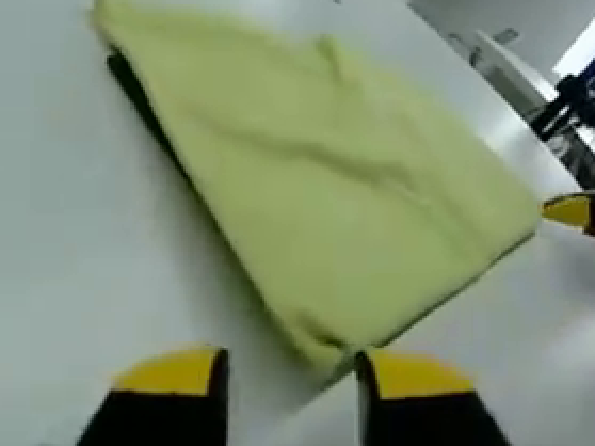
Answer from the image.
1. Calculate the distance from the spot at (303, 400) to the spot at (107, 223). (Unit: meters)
I get 0.087 m.
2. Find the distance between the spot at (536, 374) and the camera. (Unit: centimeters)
Close to 23.0 cm.
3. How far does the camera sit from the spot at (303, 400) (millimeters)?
140 mm from the camera.
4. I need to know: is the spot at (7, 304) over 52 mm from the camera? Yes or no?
Yes
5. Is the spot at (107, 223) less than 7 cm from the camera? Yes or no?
No
